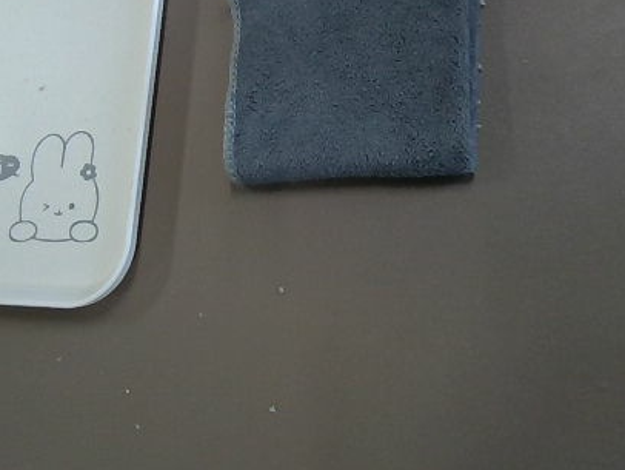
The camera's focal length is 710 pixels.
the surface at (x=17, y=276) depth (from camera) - 39.7 cm.
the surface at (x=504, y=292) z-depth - 30.8 cm.
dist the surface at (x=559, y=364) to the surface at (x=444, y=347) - 4.8 cm.
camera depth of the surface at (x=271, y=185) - 35.5 cm.
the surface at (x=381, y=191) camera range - 33.4 cm.
